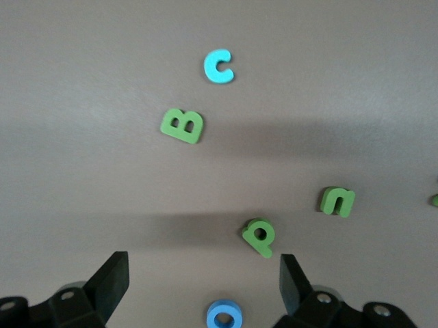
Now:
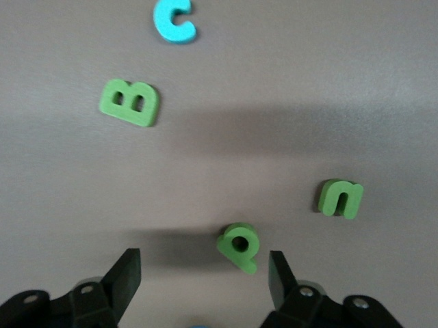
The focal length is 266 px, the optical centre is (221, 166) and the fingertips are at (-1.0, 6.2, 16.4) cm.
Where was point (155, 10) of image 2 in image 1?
[205, 60]
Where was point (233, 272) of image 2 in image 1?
[253, 256]
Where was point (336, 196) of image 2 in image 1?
[334, 199]
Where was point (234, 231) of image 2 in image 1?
[256, 224]
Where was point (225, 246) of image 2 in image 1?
[248, 235]
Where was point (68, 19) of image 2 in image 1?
[140, 63]
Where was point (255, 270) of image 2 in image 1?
[271, 254]
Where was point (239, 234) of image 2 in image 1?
[259, 226]
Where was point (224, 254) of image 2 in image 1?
[247, 241]
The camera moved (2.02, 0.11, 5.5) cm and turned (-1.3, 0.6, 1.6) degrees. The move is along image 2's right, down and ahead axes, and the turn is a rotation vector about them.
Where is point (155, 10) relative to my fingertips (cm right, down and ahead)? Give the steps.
In image 1: (205, 60)
Lens distortion: small
With the camera's turn undone = (205, 60) rotated by (1.3, -0.6, -1.6) degrees = (199, 53)
Disparity in x = 199 - 155 = 44 px
Pixels from centre = 199 - 221 = -22 px
Depth = (focal length * move right - pixels from centre * move ahead) / disparity = (266 * 2.02 - (-22) * 5.5) / 44 = (537.32 - (-121)) / 44 = 658.32 / 44 = 15.0 cm
Right of the camera = (x - centre x) * depth / focal length = (155 - 221) * 15.0 / 266 = -3.7 cm
Down from the camera = (y - centre y) * depth / focal length = (10 - 166) * 15.0 / 266 = -8.8 cm
From the fingertips = (right, down, depth) - fingertips = (-3.7, -8.8, 15.0) - (-1.0, 6.2, 16.4) = (-2.7, -15.0, -1.4) cm
Would the fingertips close on that exact spot? no
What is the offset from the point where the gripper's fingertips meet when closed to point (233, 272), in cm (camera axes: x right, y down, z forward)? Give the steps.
In image 1: (253, 256)
Lens distortion: small
With the camera's turn undone = (253, 256) rotated by (1.3, -0.6, -1.6) degrees = (252, 248)
Disparity in y = 248 - 272 = -24 px
Pixels from centre = 248 - 166 = 82 px
Depth = (focal length * move down - pixels from centre * move ahead) / disparity = (266 * 0.11 - 82 * 5.5) / (-24) = (29.26 - 451) / (-24) = -421.74 / (-24) = 17.6 cm
Right of the camera = (x - centre x) * depth / focal length = (233 - 221) * 17.6 / 266 = 0.8 cm
Down from the camera = (y - centre y) * depth / focal length = (272 - 166) * 17.6 / 266 = 7.0 cm
From the fingertips = (right, down, depth) - fingertips = (0.8, 7.0, 17.6) - (-1.0, 6.2, 16.4) = (1.8, 0.8, 1.2) cm
Would the fingertips close on that exact spot? maybe
